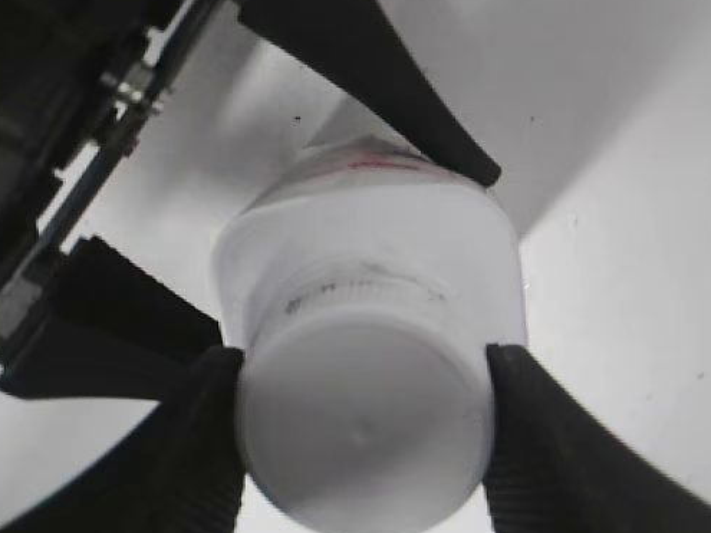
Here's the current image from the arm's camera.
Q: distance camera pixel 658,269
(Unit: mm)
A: ~210 mm.
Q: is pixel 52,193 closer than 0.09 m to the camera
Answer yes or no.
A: No.
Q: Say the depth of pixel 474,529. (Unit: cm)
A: ~25 cm.
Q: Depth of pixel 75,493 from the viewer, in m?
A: ~0.08 m.
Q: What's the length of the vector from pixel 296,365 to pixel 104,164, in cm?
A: ~8 cm.
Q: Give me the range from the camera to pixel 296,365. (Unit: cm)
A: ~10 cm.
